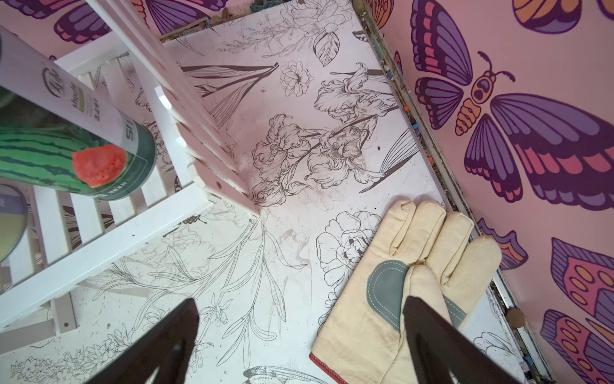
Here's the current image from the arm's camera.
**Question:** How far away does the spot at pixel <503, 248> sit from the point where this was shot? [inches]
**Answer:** 11.8 in

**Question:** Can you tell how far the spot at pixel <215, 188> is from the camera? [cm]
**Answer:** 17.4 cm

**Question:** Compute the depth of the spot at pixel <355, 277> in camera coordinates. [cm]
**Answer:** 27.9 cm

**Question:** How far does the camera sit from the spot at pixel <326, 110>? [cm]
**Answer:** 34.7 cm

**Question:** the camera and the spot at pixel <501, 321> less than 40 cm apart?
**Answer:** yes

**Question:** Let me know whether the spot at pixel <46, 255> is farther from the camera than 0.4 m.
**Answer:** no

